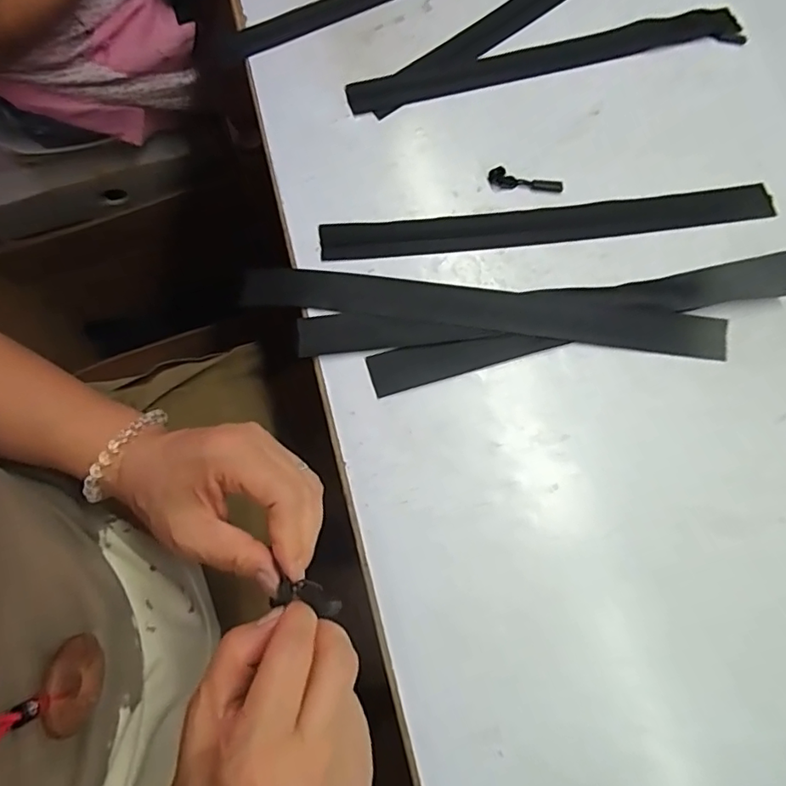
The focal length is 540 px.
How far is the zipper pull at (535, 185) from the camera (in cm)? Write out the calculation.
Edge pixels: (486, 178), (563, 183)
True span ≈ 6.1 cm
Apparent span = sqrt((563 - 486)^2 + (183 - 178)^2) = 77 px
Distance = focal length * true span / apparent span = 540 * 6.1 / 77 = 42.8 cm
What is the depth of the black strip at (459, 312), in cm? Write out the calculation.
Edge pixels: (245, 278), (726, 336)
True span ≈ 35.8 cm
Apparent span = sqrt((726 - 245)^2 + (336 - 278)^2) = 484 px
Distance = focal length * true span / apparent span = 540 * 35.8 / 484 = 39.9 cm
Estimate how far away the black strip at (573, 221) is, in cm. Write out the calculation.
Edge pixels: (320, 244), (771, 201)
True span ≈ 35.5 cm
Apparent span = sqrt((771 - 320)^2 + (244 - 201)^2) = 453 px
Distance = focal length * true span / apparent span = 540 * 35.5 / 453 = 42.3 cm
